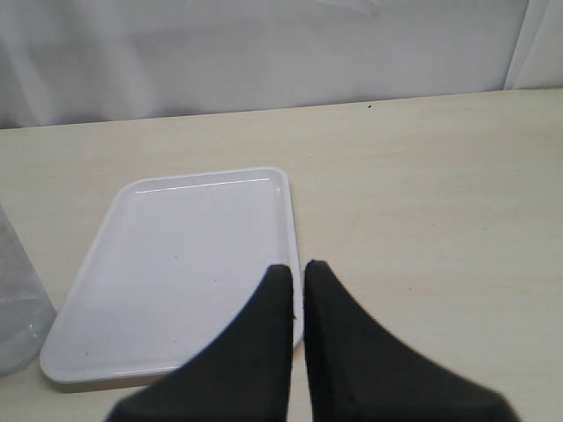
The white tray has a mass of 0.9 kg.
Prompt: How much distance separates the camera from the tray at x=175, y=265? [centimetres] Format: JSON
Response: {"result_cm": 41.7}

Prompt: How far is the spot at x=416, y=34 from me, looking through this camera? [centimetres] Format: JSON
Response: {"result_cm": 64.5}

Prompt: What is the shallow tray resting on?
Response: A light wooden tabletop

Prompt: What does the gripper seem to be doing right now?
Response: Hovering over the table, holding nothing visible

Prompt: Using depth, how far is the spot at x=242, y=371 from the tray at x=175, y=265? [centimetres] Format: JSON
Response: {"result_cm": 36.7}

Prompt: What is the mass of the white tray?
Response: The white tray has a mass of 0.9 kg.

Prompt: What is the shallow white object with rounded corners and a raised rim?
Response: It is an empty tray.

